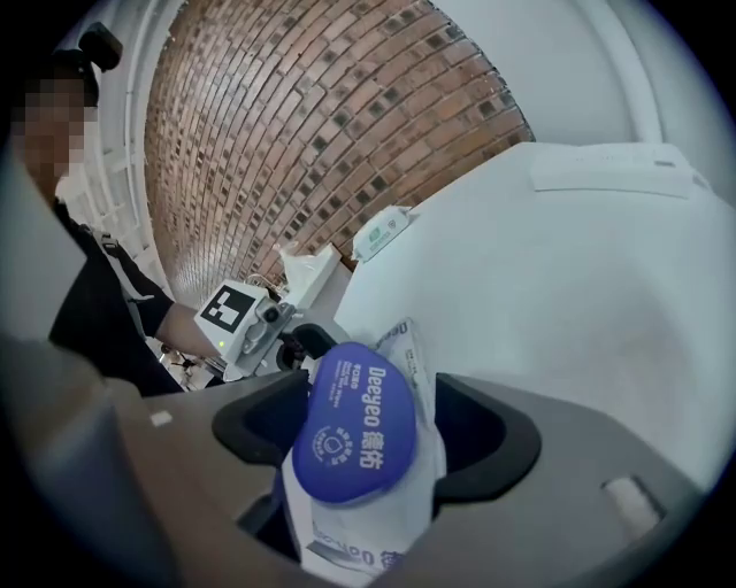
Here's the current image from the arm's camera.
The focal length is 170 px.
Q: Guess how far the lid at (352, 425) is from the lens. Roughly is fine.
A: I'd say 0.07 metres.
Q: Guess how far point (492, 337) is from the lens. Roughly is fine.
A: I'd say 0.13 metres.
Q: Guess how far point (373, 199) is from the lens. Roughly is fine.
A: I'd say 0.58 metres.
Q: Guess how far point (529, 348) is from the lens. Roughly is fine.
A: I'd say 0.10 metres.
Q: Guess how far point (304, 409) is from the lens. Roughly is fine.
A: I'd say 0.07 metres.
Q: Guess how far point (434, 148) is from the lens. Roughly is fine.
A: I'd say 0.42 metres.
